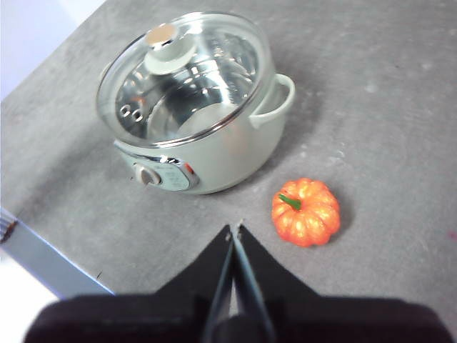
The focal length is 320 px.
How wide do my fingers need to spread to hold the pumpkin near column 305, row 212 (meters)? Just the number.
0.078
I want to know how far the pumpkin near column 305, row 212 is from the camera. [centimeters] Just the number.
36.6
